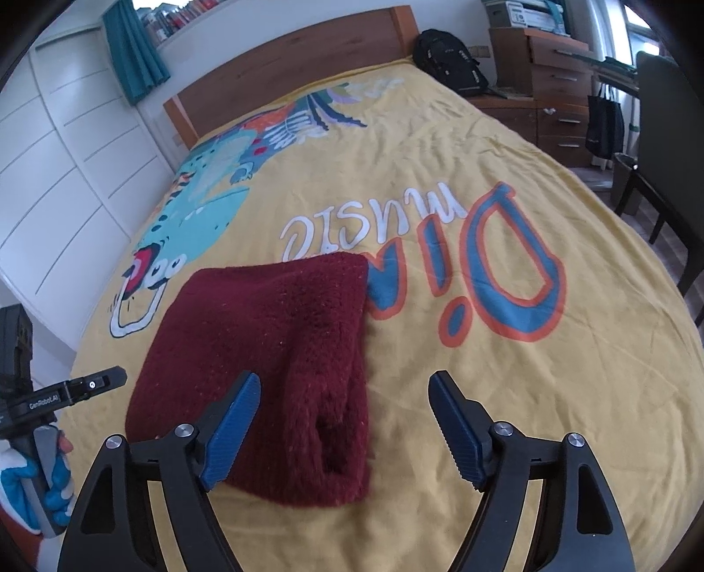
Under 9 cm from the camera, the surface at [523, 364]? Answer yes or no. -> No.
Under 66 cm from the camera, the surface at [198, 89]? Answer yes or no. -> No.
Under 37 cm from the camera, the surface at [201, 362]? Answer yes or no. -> Yes.
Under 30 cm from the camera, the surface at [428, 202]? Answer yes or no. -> No.
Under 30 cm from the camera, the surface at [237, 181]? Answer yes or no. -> No.
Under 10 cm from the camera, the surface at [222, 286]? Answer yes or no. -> No.
